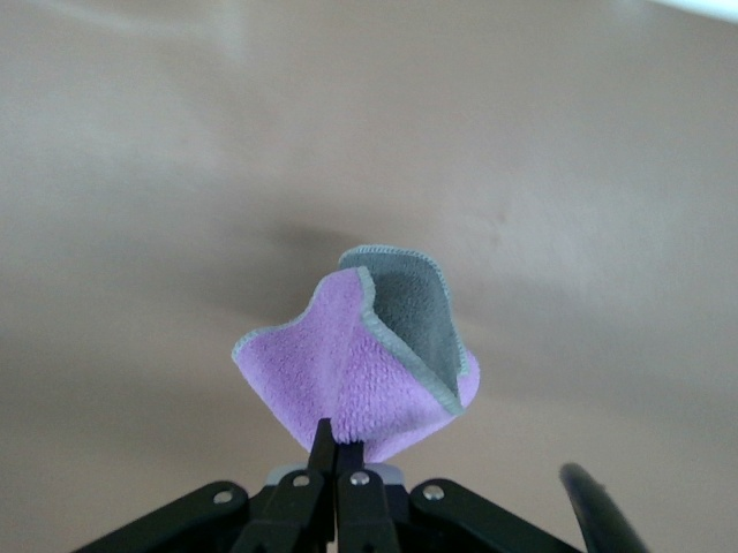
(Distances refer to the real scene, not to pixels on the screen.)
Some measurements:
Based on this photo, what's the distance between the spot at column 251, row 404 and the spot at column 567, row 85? 17.1 inches
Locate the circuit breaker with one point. Not found
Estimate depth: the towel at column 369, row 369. 5.8 inches
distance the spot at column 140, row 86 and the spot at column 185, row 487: 16.4 inches
